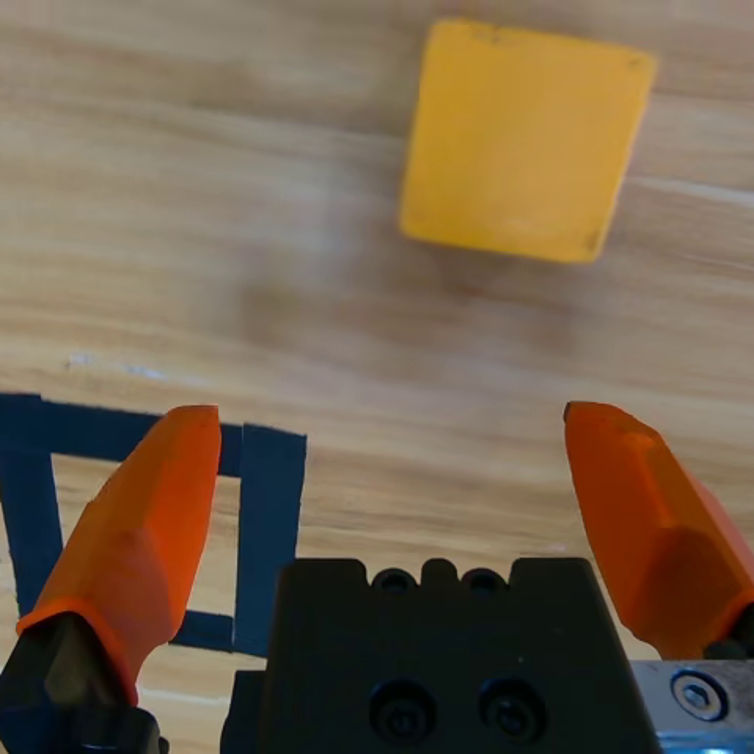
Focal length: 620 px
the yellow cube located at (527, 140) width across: 5.4 cm
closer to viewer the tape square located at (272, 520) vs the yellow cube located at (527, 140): the yellow cube
